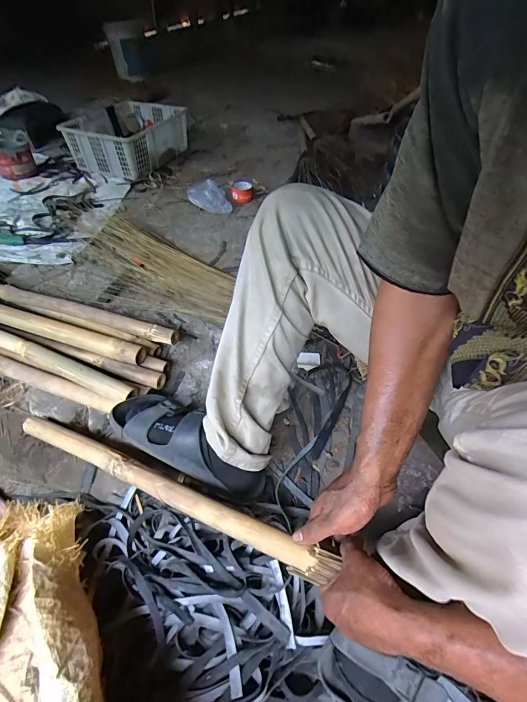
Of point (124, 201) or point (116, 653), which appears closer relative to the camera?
point (116, 653)

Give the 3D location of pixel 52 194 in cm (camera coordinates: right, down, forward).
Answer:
(-71.1, -52.8, 115.9)

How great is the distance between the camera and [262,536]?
0.455 m

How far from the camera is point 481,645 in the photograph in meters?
0.272

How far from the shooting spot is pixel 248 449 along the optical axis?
53.4 centimetres

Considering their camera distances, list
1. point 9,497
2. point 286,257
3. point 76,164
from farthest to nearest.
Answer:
1. point 76,164
2. point 9,497
3. point 286,257

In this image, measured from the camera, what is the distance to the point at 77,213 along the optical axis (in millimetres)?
1050

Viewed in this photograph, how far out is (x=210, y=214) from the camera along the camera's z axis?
1189 millimetres

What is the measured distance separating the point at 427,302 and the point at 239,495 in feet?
1.313

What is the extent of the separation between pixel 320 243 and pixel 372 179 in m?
0.859

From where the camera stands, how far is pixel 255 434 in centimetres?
53.3

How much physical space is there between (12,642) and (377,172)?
56.92 inches

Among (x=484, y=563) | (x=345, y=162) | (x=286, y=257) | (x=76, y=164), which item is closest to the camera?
(x=484, y=563)

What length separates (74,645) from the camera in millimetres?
387

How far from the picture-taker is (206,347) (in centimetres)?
78.5

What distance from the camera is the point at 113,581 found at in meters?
0.534

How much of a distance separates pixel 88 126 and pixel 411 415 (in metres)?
1.389

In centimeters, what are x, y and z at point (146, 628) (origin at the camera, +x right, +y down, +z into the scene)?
(-16.1, 38.1, 47.2)

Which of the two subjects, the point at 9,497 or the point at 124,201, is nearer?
the point at 9,497

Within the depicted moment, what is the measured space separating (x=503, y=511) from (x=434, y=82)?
0.855 ft

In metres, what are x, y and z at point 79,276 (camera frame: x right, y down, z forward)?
(-0.477, -0.192, 0.893)

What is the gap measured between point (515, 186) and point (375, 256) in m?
0.160
